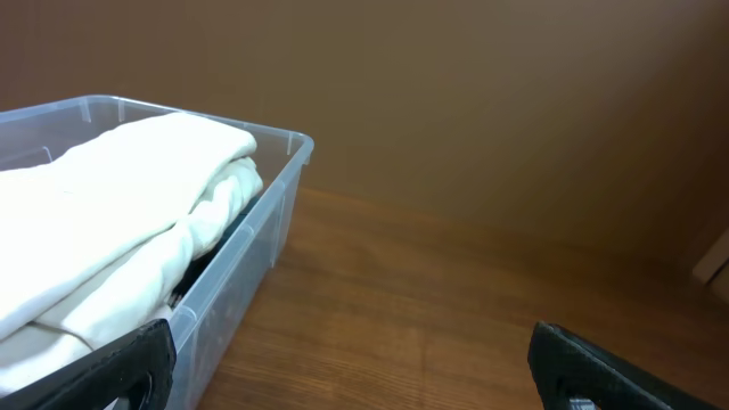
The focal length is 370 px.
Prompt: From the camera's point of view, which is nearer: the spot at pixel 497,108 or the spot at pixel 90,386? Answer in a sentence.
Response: The spot at pixel 90,386 is the nearer one.

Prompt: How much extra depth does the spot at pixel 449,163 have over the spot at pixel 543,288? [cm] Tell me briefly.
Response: Roughly 10cm farther from the camera.

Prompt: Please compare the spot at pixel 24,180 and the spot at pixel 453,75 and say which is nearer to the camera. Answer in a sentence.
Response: That would be the spot at pixel 24,180.

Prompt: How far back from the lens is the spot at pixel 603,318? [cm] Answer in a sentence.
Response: I'd say 45cm.

